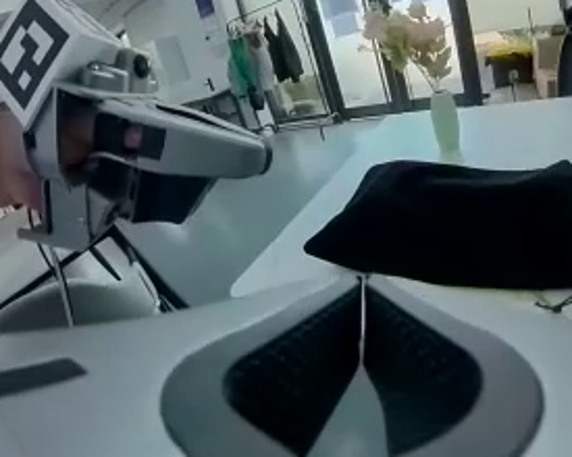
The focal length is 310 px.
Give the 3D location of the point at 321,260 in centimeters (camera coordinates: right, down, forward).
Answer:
(4.9, 4.7, 46.4)

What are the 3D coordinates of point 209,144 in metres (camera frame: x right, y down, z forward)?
(-0.046, -0.046, 0.181)

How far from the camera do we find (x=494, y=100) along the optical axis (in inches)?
74.60

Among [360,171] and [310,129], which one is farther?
[310,129]

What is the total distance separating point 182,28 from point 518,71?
404.9cm

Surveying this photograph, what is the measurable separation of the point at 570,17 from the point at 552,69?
1.018 m

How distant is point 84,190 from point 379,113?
11.131ft

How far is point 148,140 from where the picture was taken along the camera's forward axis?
0.172m

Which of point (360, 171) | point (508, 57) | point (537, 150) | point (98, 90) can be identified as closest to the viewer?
point (98, 90)

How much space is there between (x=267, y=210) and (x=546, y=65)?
7.737ft

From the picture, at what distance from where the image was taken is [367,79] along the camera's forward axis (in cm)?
301.7

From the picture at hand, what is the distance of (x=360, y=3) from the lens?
8.231 ft

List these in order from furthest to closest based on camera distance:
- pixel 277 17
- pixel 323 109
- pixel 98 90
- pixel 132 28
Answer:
pixel 132 28 → pixel 323 109 → pixel 277 17 → pixel 98 90

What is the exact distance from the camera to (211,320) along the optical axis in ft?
0.290

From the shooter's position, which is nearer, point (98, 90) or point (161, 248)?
point (98, 90)

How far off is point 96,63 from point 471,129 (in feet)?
2.318

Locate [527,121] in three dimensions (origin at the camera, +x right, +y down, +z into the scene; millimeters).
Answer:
(529, -206, 533)

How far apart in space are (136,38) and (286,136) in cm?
303.2

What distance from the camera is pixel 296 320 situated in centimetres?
9.4

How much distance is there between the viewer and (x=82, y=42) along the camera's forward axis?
0.159 meters

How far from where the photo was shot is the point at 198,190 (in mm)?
233

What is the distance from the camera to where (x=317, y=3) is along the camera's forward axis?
9.051 ft

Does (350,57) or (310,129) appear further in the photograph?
(310,129)
